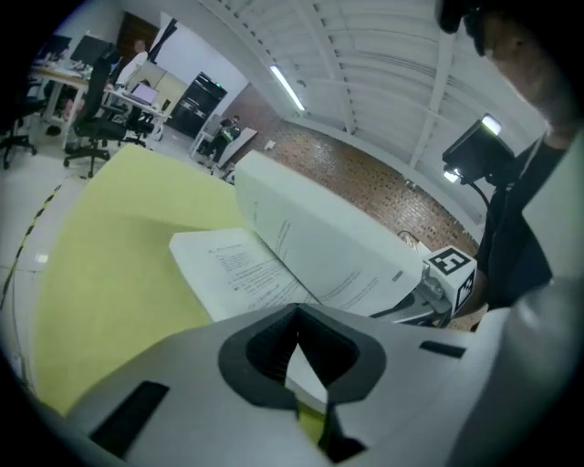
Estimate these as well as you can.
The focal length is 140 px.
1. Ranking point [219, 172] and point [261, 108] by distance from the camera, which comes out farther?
Point [261, 108].
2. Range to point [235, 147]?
3.45 meters.
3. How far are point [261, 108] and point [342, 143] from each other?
3.41 meters.
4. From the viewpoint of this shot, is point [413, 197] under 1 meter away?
No.
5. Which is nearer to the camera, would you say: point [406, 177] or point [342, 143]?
Point [406, 177].
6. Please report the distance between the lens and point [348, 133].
2.29 meters.
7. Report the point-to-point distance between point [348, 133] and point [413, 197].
1.74 meters.
